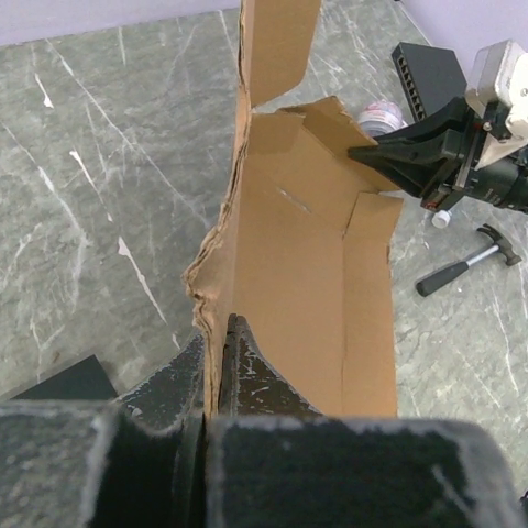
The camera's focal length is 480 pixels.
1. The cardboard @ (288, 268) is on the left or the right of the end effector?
In this image, the cardboard @ (288, 268) sits on the gripper's right.
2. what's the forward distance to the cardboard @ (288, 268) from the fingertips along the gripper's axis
The forward offset of the cardboard @ (288, 268) from the gripper's fingertips along the gripper's axis is 221 millimeters.
